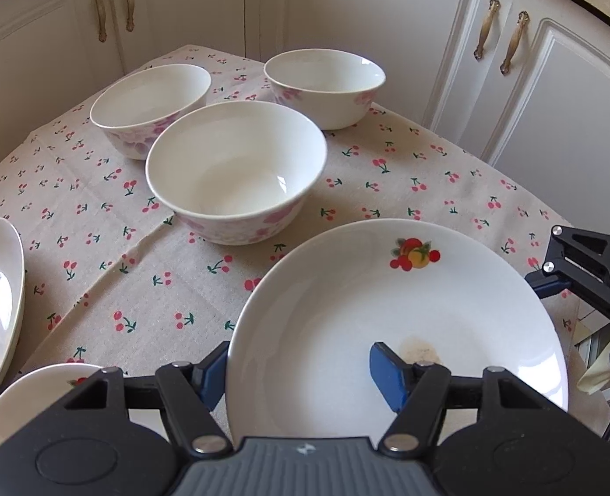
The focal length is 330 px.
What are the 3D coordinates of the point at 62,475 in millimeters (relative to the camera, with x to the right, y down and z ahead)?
(-47, 42, 37)

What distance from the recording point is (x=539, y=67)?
411mm

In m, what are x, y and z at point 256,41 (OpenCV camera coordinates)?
(-0.134, -0.584, 0.780)

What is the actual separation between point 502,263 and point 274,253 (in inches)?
5.57

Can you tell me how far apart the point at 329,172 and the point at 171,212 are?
12.5 centimetres

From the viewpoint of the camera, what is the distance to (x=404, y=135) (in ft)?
0.97

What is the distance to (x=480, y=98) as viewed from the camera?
54.4 cm

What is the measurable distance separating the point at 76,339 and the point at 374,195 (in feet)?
0.77

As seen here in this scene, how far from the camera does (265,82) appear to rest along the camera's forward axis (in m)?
0.34

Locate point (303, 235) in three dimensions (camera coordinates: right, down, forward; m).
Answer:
(-0.001, -0.008, 0.219)

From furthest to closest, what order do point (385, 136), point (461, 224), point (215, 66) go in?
1. point (215, 66)
2. point (385, 136)
3. point (461, 224)

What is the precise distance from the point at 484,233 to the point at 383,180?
9.2 centimetres

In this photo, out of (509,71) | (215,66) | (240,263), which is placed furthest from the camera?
(509,71)

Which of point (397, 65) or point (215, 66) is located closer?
point (215, 66)

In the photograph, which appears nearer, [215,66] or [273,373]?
[273,373]

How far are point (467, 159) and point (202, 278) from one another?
0.26 meters

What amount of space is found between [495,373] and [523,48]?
0.62 m

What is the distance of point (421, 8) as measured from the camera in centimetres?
48.9

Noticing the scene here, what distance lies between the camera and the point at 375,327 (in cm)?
16.7

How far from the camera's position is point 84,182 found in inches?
9.49

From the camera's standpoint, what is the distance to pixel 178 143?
0.657 ft

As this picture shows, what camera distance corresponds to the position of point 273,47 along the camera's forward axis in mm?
768

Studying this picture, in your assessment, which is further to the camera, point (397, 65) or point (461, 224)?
point (397, 65)
